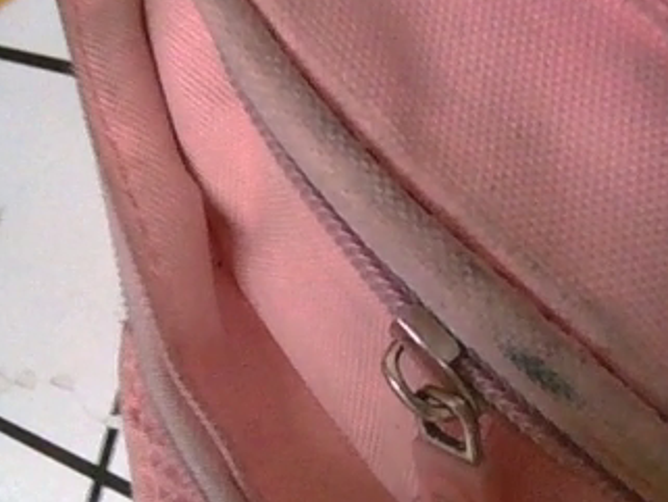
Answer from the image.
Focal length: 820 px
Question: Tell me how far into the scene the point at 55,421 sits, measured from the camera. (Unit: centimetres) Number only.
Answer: 21.9

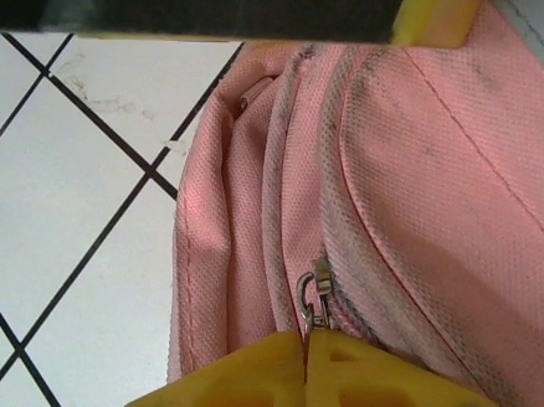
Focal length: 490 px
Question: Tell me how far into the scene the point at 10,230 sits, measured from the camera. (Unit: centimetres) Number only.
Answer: 24.6

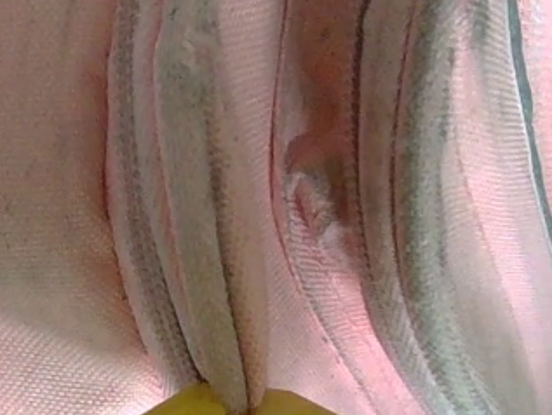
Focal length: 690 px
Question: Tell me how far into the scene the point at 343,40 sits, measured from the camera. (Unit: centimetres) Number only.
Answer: 10.8

